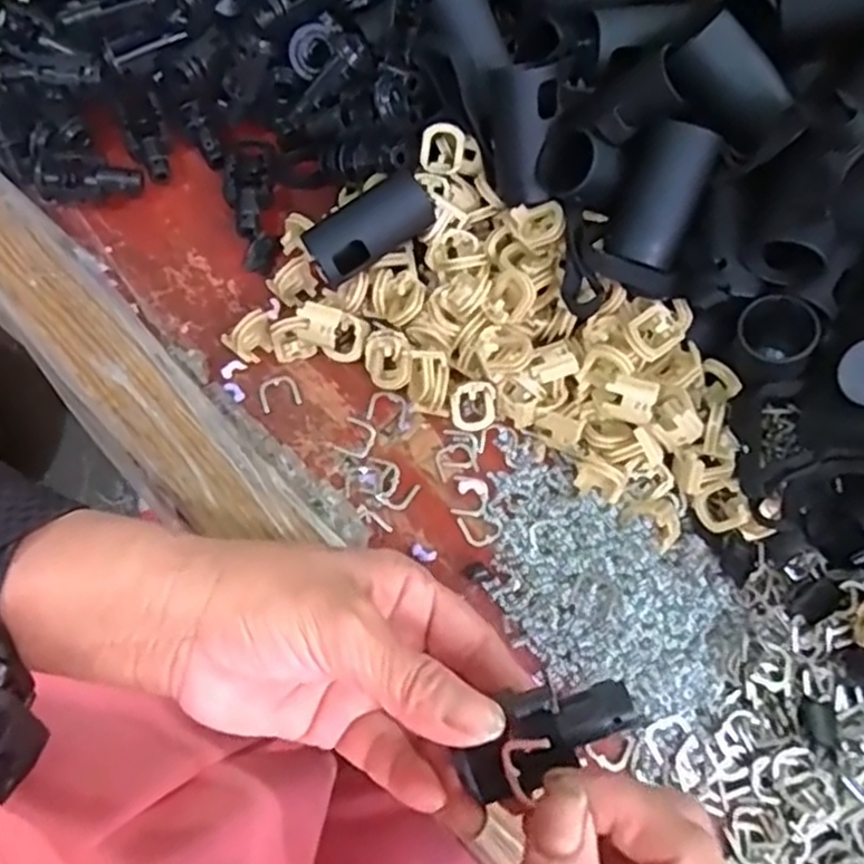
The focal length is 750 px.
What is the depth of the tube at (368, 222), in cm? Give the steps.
Edge pixels: (313, 261), (427, 192)
Physical span ≈ 6.5 cm
Span in the image = √((427 - 313)² + (261 - 192)²) = 133 px
Distance = focal length × physical span / span in the image = 750 × 6.5 / 133 = 36.7 cm
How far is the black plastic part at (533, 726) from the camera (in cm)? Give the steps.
Edge pixels: (459, 780), (621, 681)
Physical span ≈ 5.4 cm
Span in the image = √((621 - 459)² + (780 - 681)²) = 190 px
Distance = focal length × physical span / span in the image = 750 × 5.4 / 190 = 21.3 cm
